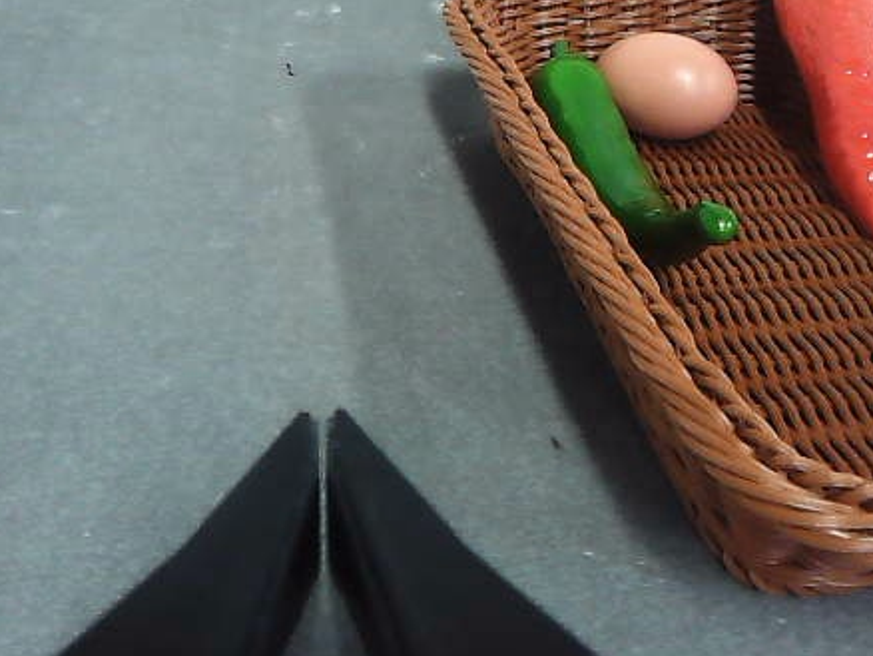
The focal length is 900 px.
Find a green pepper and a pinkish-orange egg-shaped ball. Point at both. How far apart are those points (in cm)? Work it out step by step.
Green pepper: at (573, 88), depth ≈ 36.2 cm
Pinkish-orange egg-shaped ball: at (674, 88), depth ≈ 36.6 cm
Gap across the image ≈ 4.2 cm
Depth gap = 36.6 - 36.2 = 0.4 cm
Total distance = √(gap across the image² + depth gap²) = √(4.2² + 0.4²) = 4.2 cm
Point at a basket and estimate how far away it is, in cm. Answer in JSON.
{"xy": [780, 357], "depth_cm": 28.2}
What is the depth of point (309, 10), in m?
0.531
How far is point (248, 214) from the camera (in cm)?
35.9
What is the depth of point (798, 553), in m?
0.191
